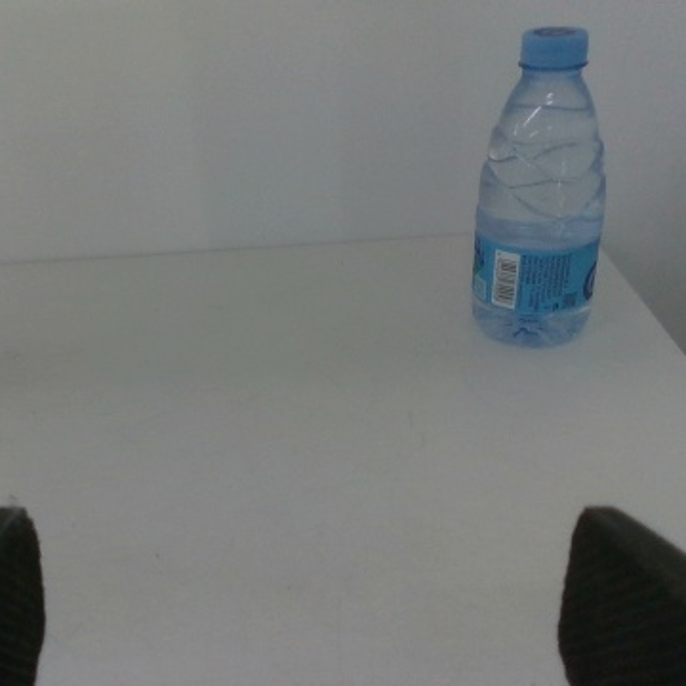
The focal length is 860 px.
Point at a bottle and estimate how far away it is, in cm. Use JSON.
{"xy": [544, 170], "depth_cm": 43.2}
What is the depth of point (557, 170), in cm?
43.1
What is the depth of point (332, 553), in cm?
36.0
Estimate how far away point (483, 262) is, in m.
0.47
